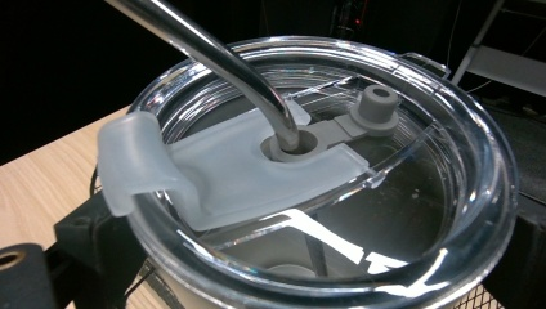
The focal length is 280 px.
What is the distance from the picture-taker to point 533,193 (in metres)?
1.227

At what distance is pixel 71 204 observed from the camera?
0.375 m

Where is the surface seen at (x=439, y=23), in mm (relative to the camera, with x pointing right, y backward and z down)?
(790, -1313, -617)

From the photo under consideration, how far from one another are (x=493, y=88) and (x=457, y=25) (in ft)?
1.761

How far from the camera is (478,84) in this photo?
155.8 centimetres

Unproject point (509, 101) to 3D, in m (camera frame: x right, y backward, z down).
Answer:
(1.411, -1.655, -0.317)

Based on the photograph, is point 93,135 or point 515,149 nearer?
point 93,135

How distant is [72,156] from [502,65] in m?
1.757

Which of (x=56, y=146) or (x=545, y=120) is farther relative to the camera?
(x=545, y=120)

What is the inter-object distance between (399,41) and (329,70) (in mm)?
1575

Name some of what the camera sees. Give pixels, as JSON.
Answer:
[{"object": "bent metal straw", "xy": [213, 58]}, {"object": "clear lid", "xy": [335, 193]}]

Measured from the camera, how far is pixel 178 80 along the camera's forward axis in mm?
106

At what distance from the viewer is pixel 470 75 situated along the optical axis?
5.041 feet

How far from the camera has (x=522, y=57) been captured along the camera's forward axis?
130.0 centimetres

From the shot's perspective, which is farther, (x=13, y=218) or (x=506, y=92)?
(x=506, y=92)

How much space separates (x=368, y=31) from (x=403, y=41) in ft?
0.649

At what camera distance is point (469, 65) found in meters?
1.435

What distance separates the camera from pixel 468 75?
154.4 cm
